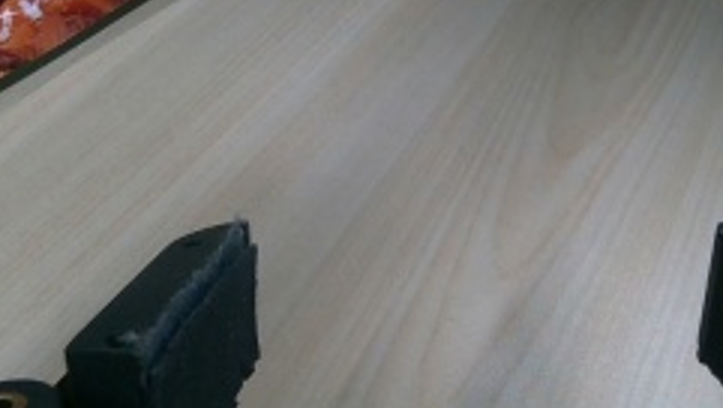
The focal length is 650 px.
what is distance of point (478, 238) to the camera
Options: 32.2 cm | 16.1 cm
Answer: 16.1 cm
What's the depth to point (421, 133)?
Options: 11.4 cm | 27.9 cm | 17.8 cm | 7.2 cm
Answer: 17.8 cm
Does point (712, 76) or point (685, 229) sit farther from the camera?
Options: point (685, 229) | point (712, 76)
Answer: point (712, 76)
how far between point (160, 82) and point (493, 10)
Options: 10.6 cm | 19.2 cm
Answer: 10.6 cm
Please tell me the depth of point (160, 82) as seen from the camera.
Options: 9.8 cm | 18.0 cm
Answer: 18.0 cm
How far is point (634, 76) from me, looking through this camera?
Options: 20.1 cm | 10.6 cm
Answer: 20.1 cm
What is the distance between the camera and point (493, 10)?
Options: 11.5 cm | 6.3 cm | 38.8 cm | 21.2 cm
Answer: 21.2 cm
